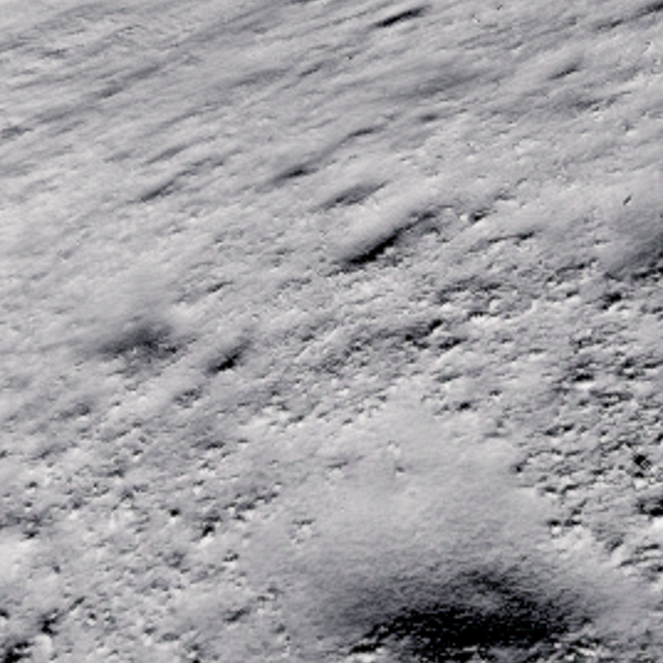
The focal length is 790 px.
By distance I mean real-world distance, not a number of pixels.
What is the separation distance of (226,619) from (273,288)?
2.86 m

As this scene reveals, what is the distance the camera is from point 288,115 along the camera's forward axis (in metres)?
9.57

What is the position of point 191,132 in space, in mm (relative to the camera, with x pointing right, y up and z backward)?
(-1947, 2773, -10606)

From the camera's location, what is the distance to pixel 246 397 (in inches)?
225

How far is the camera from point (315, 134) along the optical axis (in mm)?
8679

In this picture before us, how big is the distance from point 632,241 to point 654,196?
0.45m

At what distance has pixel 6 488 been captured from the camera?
620 cm

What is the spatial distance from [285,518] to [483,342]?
1562mm

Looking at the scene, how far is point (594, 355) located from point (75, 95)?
1337 centimetres

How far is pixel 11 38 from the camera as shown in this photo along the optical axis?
2331 cm

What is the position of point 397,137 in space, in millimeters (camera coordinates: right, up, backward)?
(630, 1929, -7756)

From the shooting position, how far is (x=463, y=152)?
6958 millimetres

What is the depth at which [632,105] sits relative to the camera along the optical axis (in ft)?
21.2

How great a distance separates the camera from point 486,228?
5.94 meters

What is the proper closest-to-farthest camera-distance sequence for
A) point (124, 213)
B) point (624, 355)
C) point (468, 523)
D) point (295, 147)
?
point (468, 523) < point (624, 355) < point (295, 147) < point (124, 213)

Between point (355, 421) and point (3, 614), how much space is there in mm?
2514

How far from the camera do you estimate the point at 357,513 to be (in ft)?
15.0

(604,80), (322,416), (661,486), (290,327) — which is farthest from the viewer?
(604,80)

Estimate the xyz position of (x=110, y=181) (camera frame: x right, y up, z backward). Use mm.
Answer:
(-3078, 2066, -10528)

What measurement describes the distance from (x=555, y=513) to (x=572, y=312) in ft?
4.37

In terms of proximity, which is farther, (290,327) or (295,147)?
(295,147)

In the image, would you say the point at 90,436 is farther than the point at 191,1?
No
